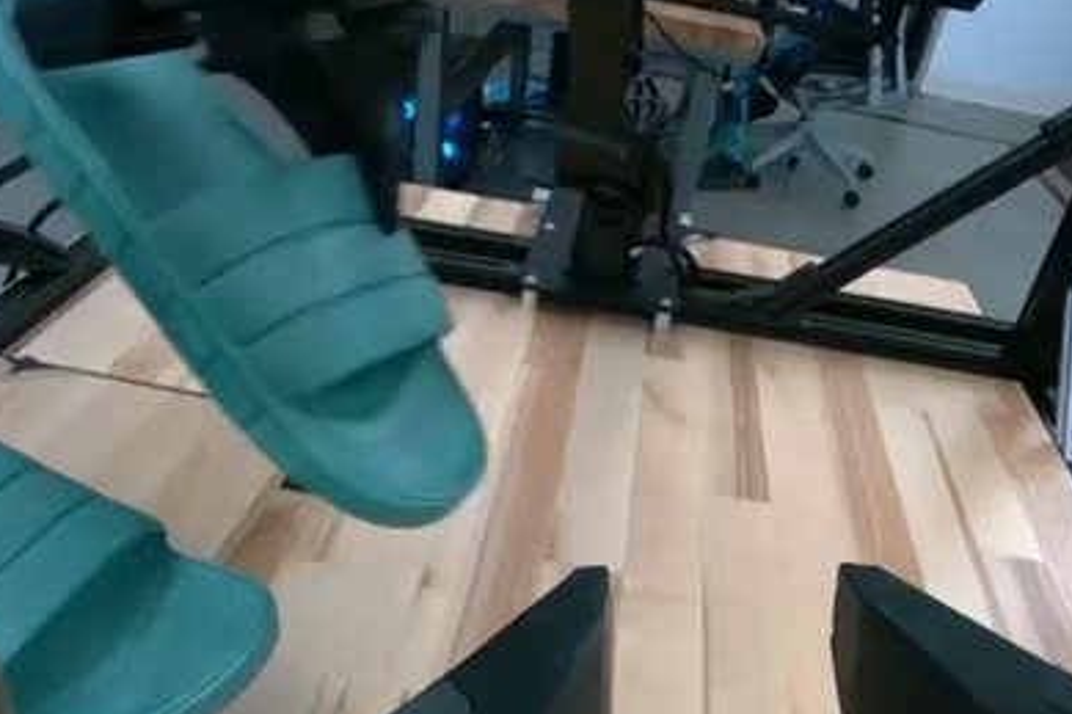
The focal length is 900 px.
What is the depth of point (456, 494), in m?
0.32
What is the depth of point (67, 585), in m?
0.29
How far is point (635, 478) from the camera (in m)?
0.56
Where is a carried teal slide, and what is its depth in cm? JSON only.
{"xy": [296, 304], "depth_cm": 29.8}
